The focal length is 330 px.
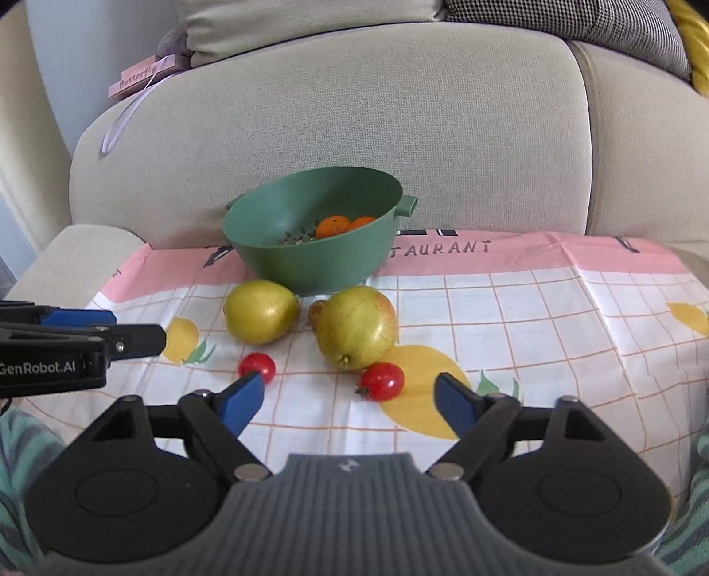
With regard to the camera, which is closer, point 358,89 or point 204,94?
point 358,89

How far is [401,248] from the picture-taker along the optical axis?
1.244 ft

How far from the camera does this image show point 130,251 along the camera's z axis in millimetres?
498

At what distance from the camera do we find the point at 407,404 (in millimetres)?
237

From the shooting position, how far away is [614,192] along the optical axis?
13.85 inches

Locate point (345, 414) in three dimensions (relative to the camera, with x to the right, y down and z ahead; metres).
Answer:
(-0.003, 0.087, 0.238)

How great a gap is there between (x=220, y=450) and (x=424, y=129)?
1.339 ft

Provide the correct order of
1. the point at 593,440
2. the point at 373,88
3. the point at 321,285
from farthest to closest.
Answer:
1. the point at 373,88
2. the point at 321,285
3. the point at 593,440

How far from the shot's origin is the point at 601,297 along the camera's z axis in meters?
0.27

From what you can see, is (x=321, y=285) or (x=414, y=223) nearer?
(x=321, y=285)

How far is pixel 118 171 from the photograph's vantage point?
454 mm

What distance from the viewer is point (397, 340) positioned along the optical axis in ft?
0.92

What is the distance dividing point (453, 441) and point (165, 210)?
0.52m

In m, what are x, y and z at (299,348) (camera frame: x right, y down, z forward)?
(-0.044, 0.046, 0.291)

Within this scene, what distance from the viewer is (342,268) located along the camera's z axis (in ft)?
0.97

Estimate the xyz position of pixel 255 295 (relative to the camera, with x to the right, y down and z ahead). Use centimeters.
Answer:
(-8.0, -0.1, 27.5)

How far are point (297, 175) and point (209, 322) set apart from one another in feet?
0.71

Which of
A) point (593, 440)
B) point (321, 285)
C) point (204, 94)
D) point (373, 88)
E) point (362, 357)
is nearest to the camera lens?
point (593, 440)

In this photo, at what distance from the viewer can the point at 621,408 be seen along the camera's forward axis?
18.3cm

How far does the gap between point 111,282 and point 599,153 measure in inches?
30.33

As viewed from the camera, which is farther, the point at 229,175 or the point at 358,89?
the point at 229,175

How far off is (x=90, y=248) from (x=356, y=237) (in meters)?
0.51

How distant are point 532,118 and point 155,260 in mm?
606
